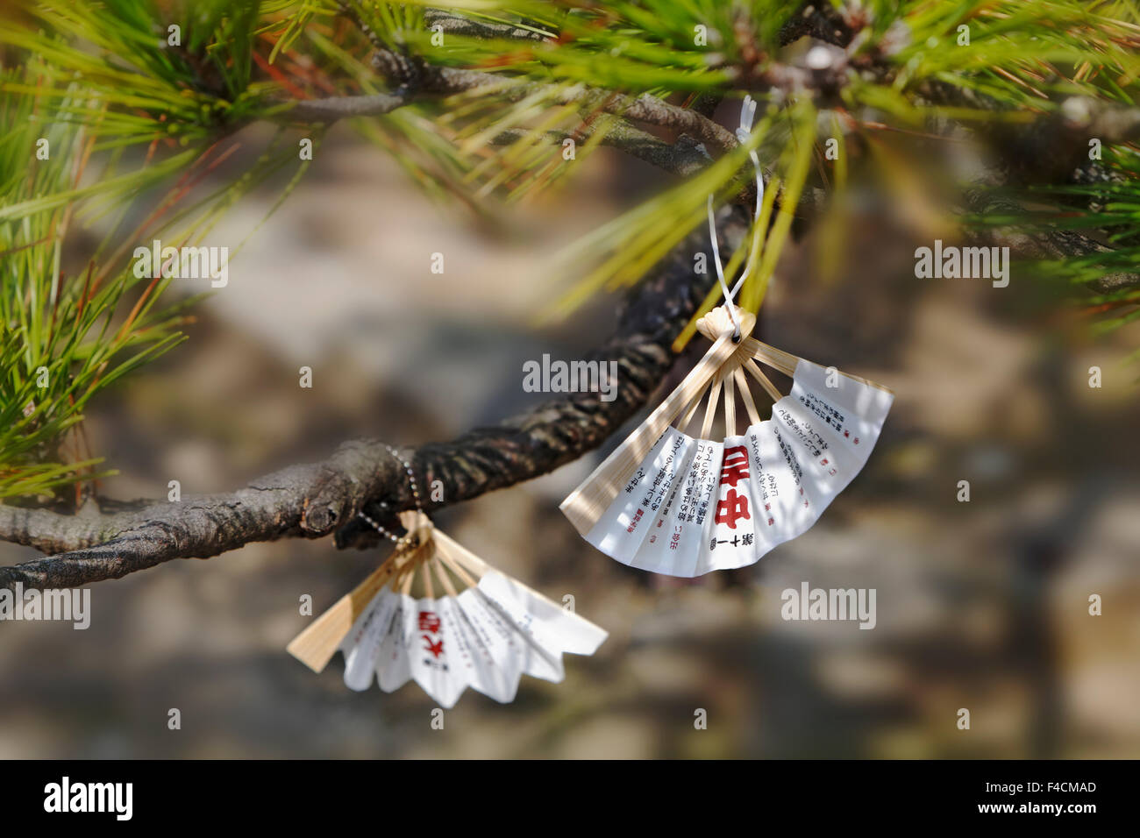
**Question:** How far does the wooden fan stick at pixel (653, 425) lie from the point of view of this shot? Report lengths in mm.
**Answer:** The range from the camera to the wooden fan stick at pixel (653, 425) is 288 mm.

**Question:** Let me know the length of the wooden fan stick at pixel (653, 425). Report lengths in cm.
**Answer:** Based on the photo, the length of the wooden fan stick at pixel (653, 425) is estimated at 7.5 cm.

